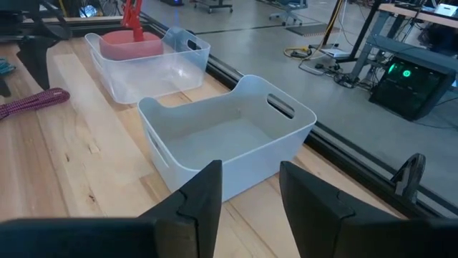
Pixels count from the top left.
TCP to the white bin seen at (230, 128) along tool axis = 26 cm
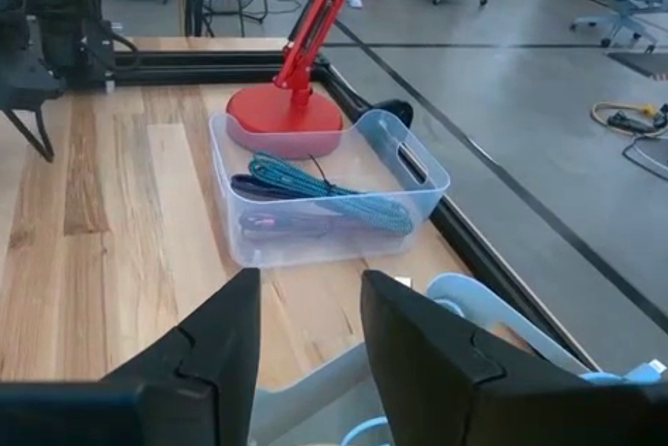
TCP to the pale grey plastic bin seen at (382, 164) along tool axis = 37 cm
